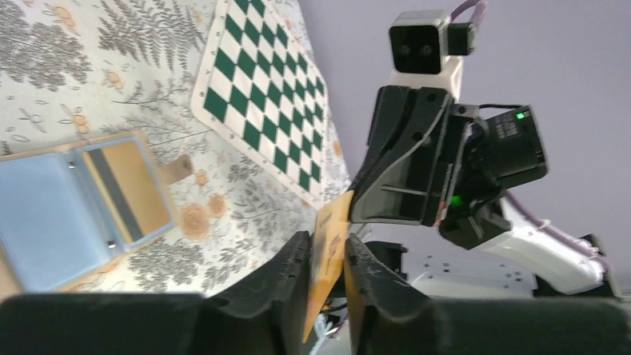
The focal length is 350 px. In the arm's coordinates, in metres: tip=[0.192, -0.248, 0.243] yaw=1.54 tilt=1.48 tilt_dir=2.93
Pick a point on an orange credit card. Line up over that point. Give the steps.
Orange credit card: pixel (332, 225)
Going straight down, the gripper lands at: (40, 293)
Offset right in the image ≈ 0.019 m
Offset up in the image ≈ 0.015 m
Image right, in the arm's axes = (cos(yaw), sin(yaw)) = (cos(1.54), sin(1.54)) = (0.031, 1.000)
Image up, in the arm's axes = (-sin(yaw), cos(yaw)) = (-1.000, 0.031)
Move = offset right × image right + offset up × image up = 0.019 × (0.031, 1.000) + 0.015 × (-1.000, 0.031) = (-0.014, 0.019) m
Target = tip + move = (0.192, -0.248) + (-0.014, 0.019) = (0.178, -0.229) m
Distance to move = √((-0.014)² + 0.019²) = 0.024 m
Lined up before moving (within 0.02 m)? 0.024 ≥ 0.02, so no
